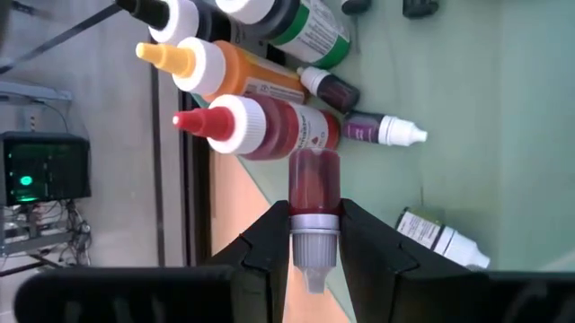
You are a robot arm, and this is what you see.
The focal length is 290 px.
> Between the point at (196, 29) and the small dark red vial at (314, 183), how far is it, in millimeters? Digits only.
119
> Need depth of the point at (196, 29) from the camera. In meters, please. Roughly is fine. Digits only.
0.16
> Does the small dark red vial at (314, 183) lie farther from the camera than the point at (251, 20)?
No.
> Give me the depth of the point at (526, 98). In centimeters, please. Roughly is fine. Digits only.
15
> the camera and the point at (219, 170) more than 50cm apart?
No.
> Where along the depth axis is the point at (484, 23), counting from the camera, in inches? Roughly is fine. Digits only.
6
